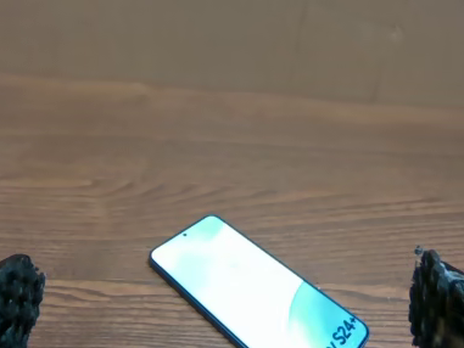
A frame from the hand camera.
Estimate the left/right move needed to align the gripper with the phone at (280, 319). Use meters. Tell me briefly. The lateral offset of the phone at (280, 319) from the gripper fingertips is 0.035 meters right.
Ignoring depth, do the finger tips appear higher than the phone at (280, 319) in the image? Yes.
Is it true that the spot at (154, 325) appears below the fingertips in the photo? Yes.
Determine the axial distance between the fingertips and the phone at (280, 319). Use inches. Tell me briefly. The gripper's remaining advance to be level with the phone at (280, 319) is 4.7 inches.
